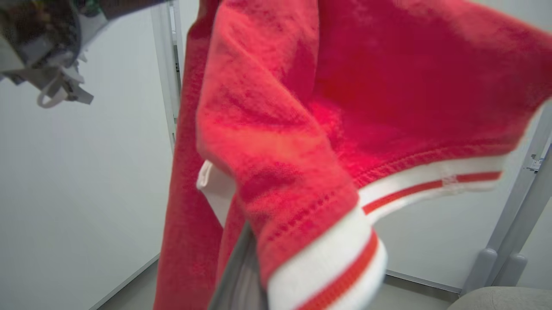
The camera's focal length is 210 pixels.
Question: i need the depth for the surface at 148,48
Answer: 553 mm.

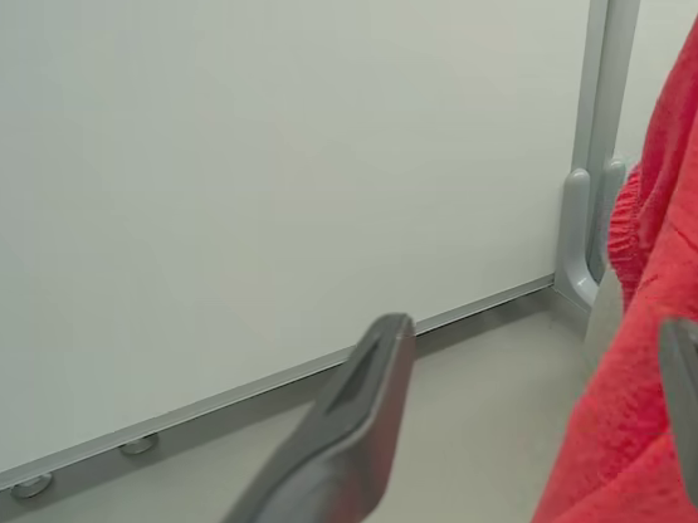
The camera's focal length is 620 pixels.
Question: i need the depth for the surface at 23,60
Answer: 507 mm.

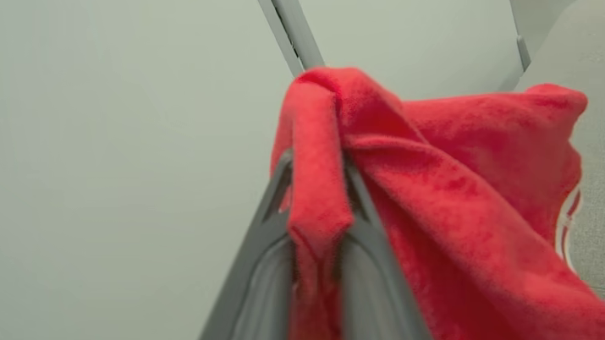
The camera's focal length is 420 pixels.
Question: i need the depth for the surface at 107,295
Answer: 522 mm.

